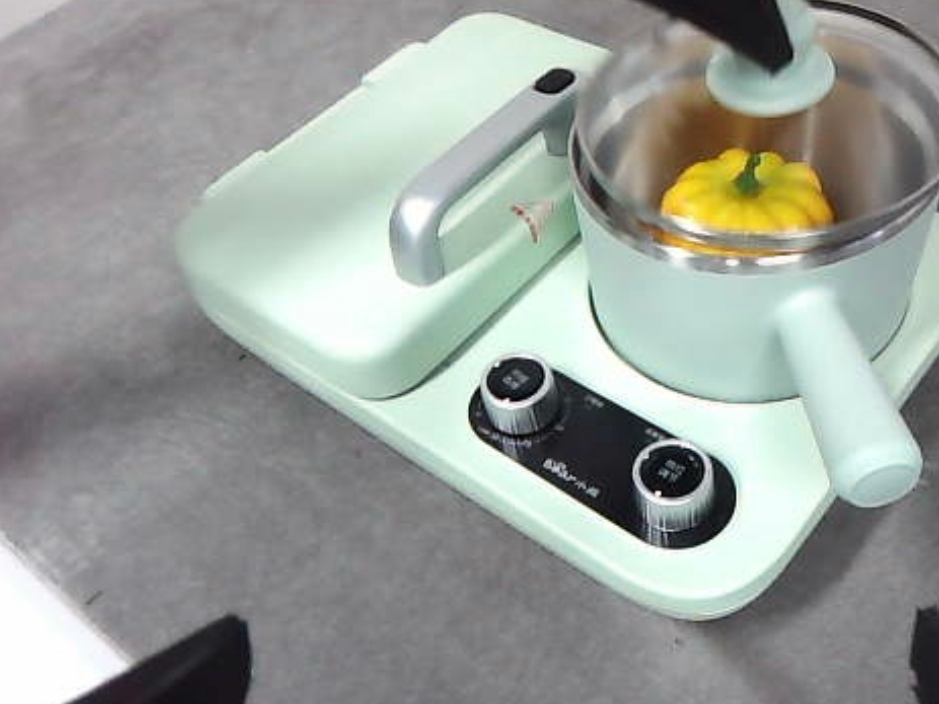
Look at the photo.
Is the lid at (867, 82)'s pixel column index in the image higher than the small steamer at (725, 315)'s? yes
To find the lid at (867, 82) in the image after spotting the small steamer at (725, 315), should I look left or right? right
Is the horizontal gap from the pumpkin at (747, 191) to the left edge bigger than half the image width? yes
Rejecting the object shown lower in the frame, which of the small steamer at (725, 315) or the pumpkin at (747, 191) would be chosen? the pumpkin
